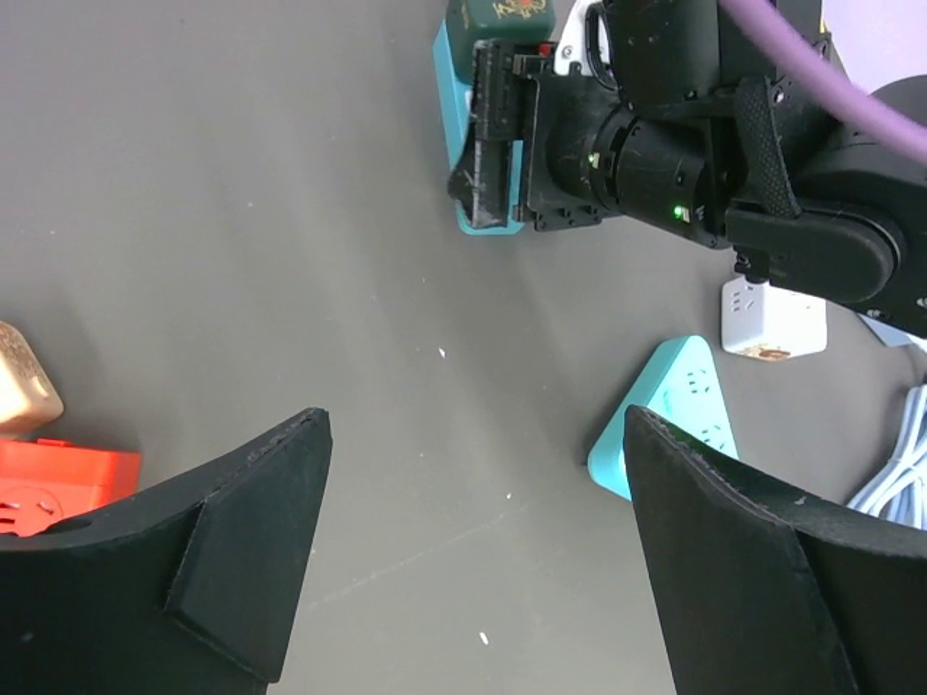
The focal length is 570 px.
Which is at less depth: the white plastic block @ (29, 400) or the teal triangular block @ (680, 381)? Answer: The white plastic block is closer to the camera.
